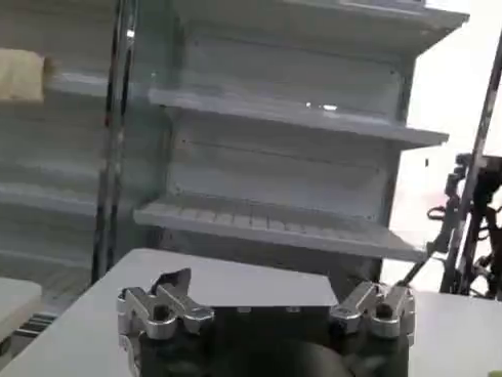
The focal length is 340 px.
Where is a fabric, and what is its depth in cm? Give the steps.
Location: (9, 69)
Opposite edges: (9, 101), (10, 50)
Size in the image = √((10 − 9)² + (101 − 50)²) = 51 px
Real size ≈ 14.5 cm
Distance = focal length × real size / size in the image = 340 × 14.5 / 51 = 96.7 cm
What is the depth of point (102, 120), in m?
1.29
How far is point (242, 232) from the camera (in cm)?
101.2
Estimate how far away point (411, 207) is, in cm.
136.2
